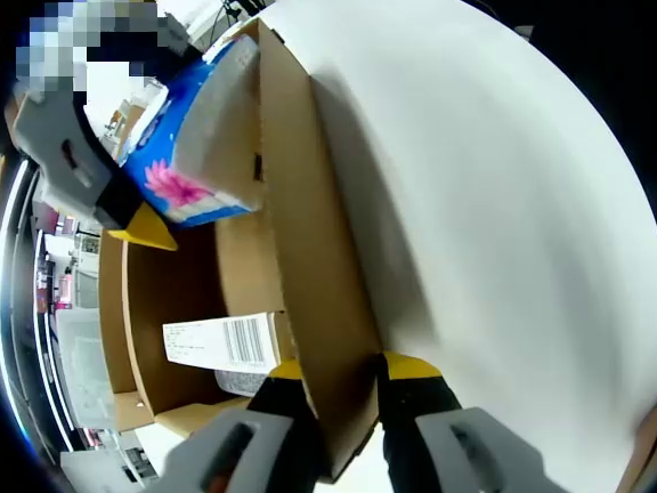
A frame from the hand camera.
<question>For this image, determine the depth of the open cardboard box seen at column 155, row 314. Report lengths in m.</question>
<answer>0.148 m</answer>
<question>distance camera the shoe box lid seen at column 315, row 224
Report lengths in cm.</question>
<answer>11.2 cm</answer>
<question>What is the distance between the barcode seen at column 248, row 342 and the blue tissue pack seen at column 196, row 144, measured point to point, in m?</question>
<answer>0.088 m</answer>
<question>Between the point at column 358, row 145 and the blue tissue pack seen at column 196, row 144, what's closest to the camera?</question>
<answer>The blue tissue pack seen at column 196, row 144</answer>
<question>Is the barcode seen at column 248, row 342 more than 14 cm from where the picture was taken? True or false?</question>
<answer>False</answer>
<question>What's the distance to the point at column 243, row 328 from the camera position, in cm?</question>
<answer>10.4 cm</answer>
